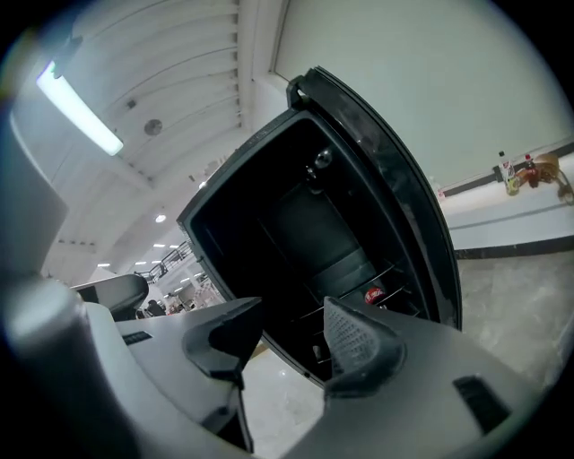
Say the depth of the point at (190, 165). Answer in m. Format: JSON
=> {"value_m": 2.01}
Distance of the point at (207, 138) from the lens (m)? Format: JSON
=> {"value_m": 2.00}
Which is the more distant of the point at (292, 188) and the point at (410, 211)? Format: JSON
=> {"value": "point at (292, 188)"}
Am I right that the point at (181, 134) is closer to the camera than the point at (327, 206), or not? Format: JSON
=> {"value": false}
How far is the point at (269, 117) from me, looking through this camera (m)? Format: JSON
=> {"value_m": 1.61}
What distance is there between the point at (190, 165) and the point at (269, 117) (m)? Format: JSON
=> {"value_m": 1.62}
